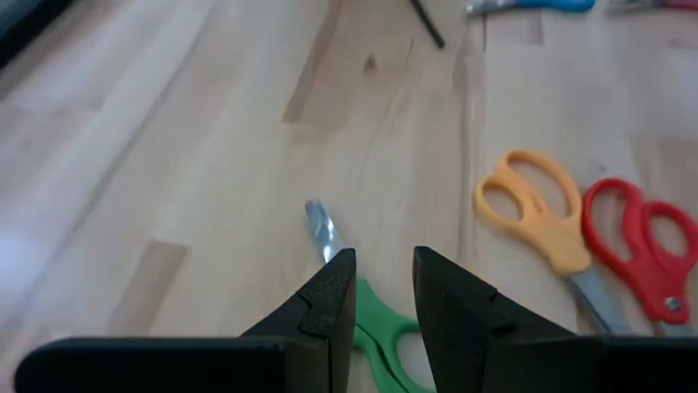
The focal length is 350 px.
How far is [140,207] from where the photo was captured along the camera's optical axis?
0.206 m

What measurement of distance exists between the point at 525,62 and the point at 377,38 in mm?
113

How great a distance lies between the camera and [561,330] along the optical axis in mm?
60

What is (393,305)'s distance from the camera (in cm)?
17.3

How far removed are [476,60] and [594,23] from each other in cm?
11.2

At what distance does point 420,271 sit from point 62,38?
36.4 cm

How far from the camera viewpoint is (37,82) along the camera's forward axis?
26.6cm

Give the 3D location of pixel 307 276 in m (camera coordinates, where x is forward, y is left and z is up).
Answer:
(0.181, 0.023, -0.039)

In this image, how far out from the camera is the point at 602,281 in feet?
0.569

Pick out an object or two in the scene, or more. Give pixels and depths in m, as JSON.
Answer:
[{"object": "green scissors", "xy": [381, 326], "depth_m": 0.162}]

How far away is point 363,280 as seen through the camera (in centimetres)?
17.3

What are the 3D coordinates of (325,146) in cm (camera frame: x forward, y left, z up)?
(22.6, 1.7, 3.4)

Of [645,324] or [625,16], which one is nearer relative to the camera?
[645,324]

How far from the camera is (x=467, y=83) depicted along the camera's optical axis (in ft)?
0.826

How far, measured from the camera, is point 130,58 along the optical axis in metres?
0.278

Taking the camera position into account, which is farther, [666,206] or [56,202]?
[56,202]

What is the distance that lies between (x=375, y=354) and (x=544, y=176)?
5.61 inches

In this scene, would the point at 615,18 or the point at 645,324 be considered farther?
the point at 615,18
